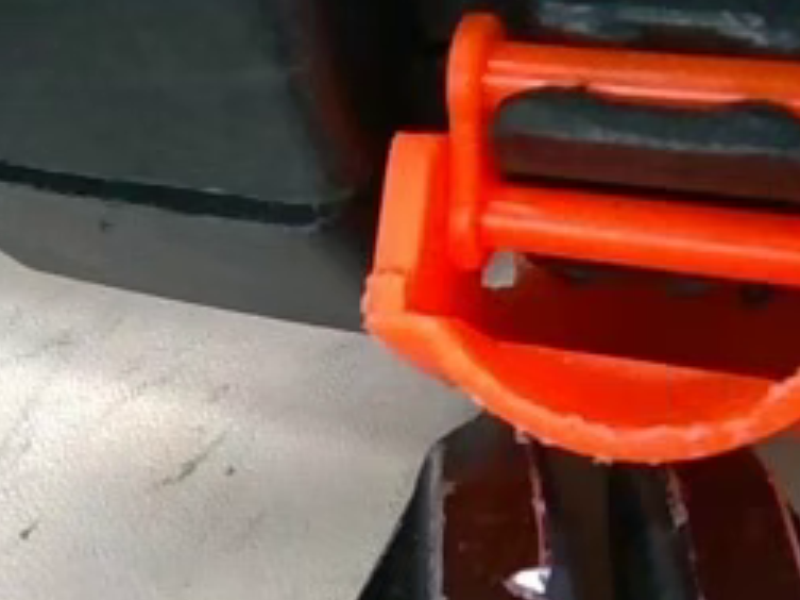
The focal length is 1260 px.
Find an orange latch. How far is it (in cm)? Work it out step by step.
Position in the image: (613, 359)
Edges: (630, 461), (657, 54)
Span in the image = sqrt((657 - 630)**2 + (461 - 54)**2) = 408 px
Physical span ~ 2.1 cm
Distance = focal length * physical span / span in the image = 1260 * 2.1 / 408 = 6.5 cm
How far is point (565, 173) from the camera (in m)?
0.065
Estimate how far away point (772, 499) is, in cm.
7.6
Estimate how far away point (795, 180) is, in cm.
6.2
